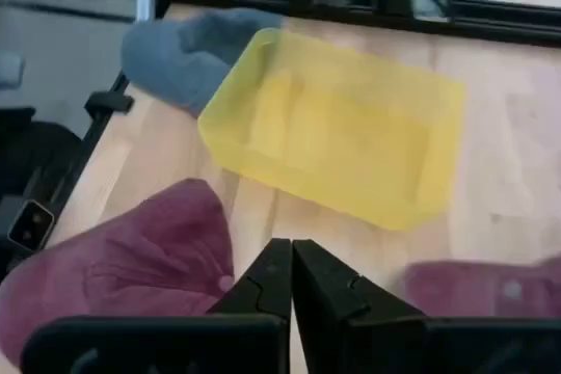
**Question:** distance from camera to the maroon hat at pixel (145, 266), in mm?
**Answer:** around 297 millimeters

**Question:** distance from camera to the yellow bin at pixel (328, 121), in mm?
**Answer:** around 435 millimeters

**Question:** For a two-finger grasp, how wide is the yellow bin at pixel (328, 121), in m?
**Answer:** around 0.260 meters

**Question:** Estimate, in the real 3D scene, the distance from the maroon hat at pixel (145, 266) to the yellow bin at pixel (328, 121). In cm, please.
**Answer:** around 28.3 centimeters

